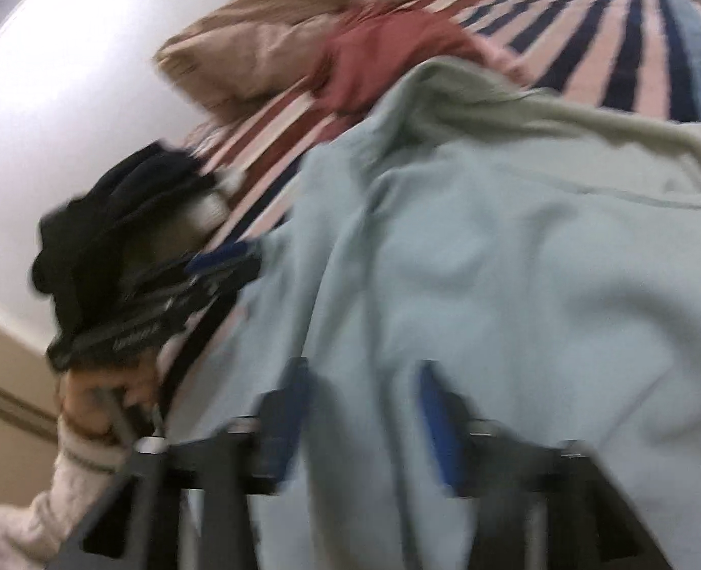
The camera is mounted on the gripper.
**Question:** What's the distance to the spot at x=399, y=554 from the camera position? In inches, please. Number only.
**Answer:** 3

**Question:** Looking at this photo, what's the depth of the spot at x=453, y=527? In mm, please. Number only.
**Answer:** 83

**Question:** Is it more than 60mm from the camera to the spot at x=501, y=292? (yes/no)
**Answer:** yes

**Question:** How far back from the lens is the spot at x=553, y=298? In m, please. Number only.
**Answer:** 0.10

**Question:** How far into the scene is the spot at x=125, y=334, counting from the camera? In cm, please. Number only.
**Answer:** 14

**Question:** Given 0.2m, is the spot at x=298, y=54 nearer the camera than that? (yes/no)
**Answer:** no

